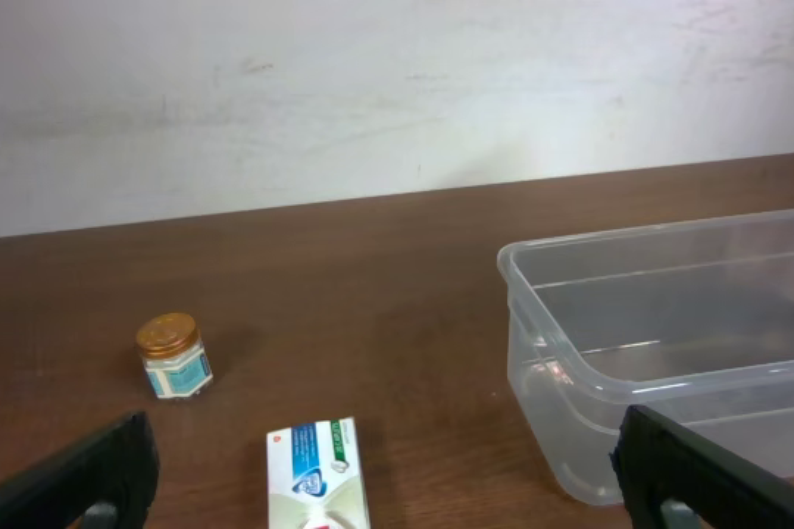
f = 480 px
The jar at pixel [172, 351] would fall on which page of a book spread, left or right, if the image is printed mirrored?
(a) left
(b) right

(b) right

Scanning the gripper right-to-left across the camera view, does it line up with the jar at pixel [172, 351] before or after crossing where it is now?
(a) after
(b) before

(a) after

